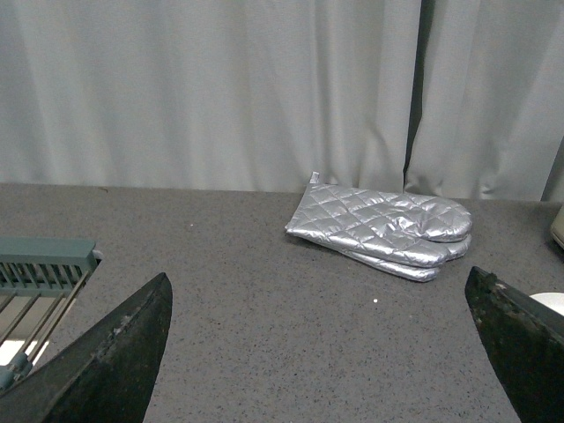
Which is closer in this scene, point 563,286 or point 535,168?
point 563,286

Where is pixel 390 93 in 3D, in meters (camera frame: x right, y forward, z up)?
(0.168, 0.540, 0.189)

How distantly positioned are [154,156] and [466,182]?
0.58m

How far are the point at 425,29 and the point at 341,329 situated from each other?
17.16 inches

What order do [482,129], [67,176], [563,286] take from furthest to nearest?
1. [67,176]
2. [482,129]
3. [563,286]

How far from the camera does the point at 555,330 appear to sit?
2.82 inches

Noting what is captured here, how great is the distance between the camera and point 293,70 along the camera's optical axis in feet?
1.76

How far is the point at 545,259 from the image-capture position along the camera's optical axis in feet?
1.72

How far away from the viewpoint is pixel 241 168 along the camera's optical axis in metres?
0.63

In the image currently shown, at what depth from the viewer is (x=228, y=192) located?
0.65 m

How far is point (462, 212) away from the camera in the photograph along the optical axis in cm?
53.1

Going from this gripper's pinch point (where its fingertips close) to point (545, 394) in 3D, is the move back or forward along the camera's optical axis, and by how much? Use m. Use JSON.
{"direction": "back", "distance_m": 0.029}

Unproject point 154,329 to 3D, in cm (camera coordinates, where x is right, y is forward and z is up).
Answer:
(-3.1, 8.6, -2.8)

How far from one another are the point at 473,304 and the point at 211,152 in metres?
0.57

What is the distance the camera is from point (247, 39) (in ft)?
1.70

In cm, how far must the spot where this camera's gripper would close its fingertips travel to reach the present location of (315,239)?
39.9

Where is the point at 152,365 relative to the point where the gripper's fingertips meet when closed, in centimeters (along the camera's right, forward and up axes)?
(-4.2, -1.6, -1.8)

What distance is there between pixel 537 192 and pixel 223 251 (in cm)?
58.9

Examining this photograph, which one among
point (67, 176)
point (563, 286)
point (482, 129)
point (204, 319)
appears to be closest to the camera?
point (204, 319)

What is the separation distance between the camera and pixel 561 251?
0.54 meters

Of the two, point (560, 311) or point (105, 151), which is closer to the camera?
point (560, 311)

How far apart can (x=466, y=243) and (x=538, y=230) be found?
0.572ft

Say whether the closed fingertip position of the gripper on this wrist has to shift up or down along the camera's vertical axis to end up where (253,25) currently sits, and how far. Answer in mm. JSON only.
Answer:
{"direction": "up", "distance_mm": 296}

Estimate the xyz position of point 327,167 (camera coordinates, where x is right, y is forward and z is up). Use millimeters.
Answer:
(82, 632, 88)

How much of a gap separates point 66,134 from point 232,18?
1.158 feet

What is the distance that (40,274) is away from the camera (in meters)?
0.51

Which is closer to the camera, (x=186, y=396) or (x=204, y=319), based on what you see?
(x=186, y=396)
